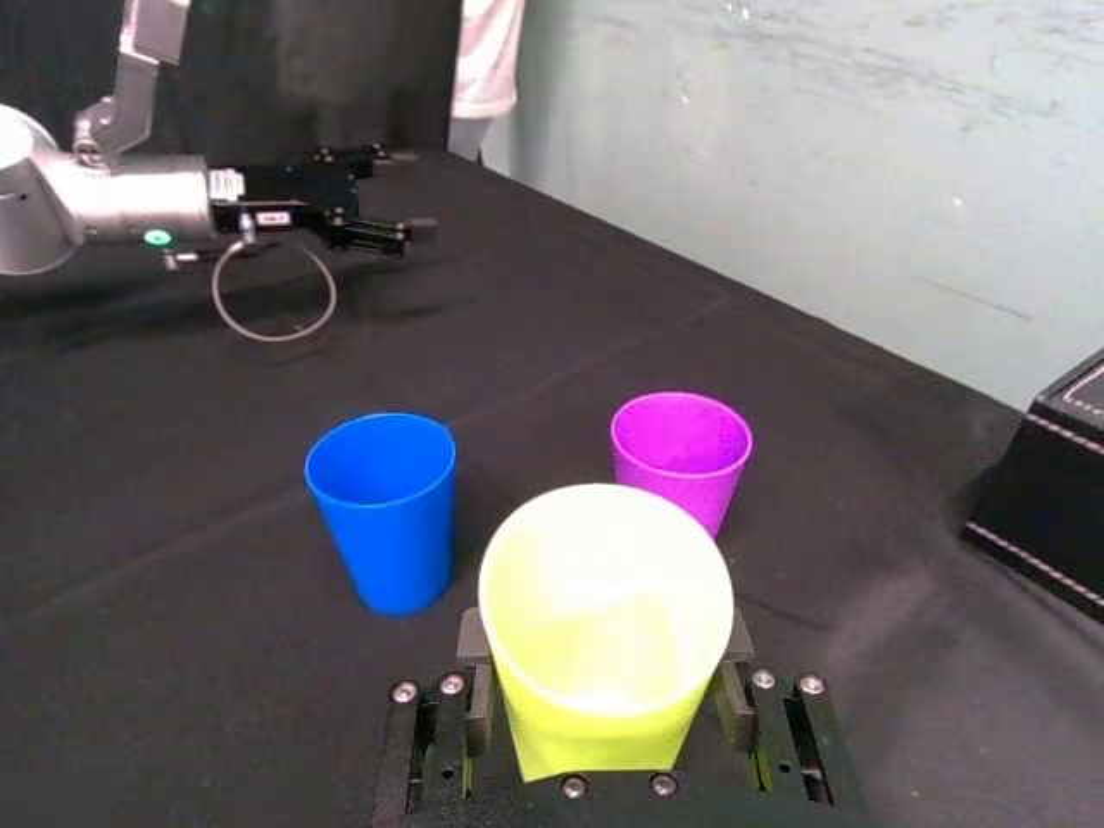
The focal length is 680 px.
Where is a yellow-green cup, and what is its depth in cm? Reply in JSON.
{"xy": [604, 585], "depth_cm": 18.7}
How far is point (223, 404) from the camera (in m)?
0.461
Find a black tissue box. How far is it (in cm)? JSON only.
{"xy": [1037, 518], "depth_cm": 33.5}
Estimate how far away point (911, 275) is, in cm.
76.1
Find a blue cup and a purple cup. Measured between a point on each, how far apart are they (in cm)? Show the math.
Blue cup: at (382, 473), depth ≈ 33.2 cm
Purple cup: at (680, 444), depth ≈ 35.4 cm
Gap across the image ≈ 15.0 cm
Depth gap = 35.4 - 33.2 = 2.2 cm
Straight-line distance = √(gap across the image² + depth gap²) = √(15.0² + 2.2²) = 15.2 cm
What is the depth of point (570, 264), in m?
0.650
